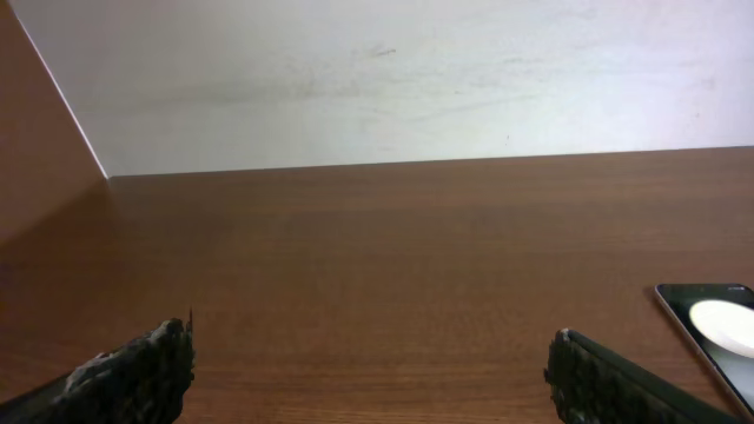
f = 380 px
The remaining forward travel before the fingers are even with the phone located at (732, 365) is 0.12 m.
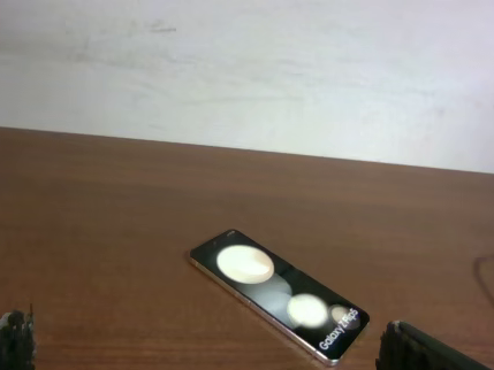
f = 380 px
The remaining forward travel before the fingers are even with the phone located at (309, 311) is 0.18 m.
